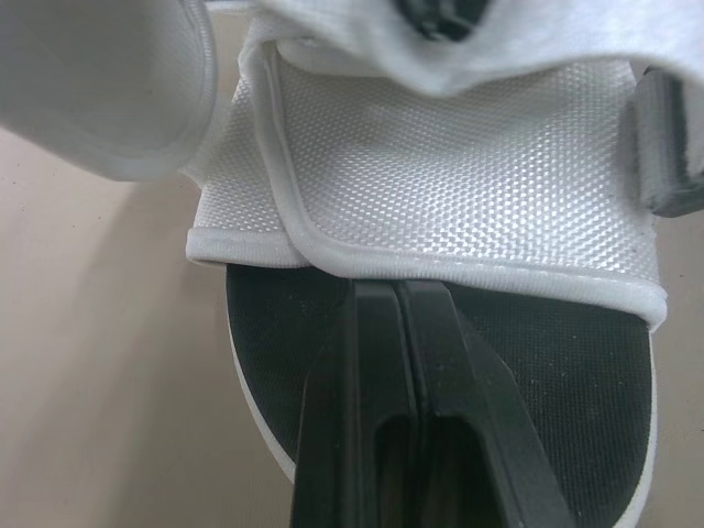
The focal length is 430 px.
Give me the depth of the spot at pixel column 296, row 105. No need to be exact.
about 0.10 m
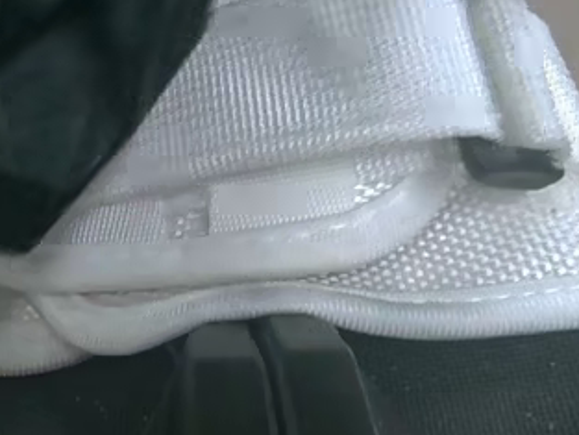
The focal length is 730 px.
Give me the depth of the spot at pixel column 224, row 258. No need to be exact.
about 0.09 m
